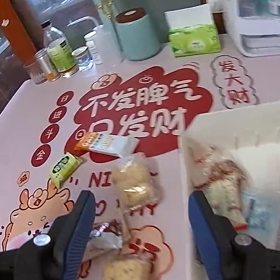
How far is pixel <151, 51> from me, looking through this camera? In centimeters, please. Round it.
approximately 62 centimeters
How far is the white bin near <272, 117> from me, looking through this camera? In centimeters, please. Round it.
approximately 30 centimeters
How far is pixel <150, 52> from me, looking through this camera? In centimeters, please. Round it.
approximately 62 centimeters
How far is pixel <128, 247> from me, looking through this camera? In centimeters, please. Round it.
approximately 30 centimeters
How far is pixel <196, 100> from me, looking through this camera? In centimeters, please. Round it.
approximately 46 centimeters
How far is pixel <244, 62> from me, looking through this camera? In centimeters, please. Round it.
approximately 50 centimeters
